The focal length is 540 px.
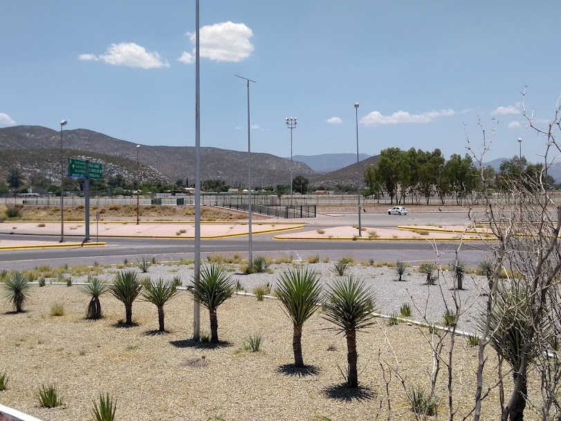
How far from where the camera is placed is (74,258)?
91.2 ft

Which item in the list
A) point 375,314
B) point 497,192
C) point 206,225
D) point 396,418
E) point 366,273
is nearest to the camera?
point 497,192

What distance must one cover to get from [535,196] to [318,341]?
704cm

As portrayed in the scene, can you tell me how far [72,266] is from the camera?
23351 mm

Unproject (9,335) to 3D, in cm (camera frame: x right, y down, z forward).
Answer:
(-551, 254, 1092)

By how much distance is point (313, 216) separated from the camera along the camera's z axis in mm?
65669

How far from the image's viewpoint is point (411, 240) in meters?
36.1

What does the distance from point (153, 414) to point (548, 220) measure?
527 cm

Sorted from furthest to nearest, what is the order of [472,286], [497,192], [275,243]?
1. [275,243]
2. [472,286]
3. [497,192]

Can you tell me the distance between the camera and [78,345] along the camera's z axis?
1024 centimetres

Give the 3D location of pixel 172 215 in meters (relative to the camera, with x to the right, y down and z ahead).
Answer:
(-14.17, 0.60, 70.95)

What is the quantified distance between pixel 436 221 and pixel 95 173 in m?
34.3

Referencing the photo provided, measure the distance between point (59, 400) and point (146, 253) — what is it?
2289 cm

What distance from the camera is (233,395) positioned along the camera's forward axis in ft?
24.8

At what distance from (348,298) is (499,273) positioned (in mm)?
4634

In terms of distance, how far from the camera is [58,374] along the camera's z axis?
27.9 feet

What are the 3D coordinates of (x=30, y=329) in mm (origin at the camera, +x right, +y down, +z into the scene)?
(-5343, 2539, 11500)

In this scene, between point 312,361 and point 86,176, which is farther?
point 86,176

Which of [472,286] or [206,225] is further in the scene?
[206,225]

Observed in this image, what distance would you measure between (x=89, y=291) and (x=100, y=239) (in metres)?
28.7

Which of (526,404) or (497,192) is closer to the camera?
(497,192)

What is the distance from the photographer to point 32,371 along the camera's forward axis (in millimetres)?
8662

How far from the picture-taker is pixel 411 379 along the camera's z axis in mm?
8108
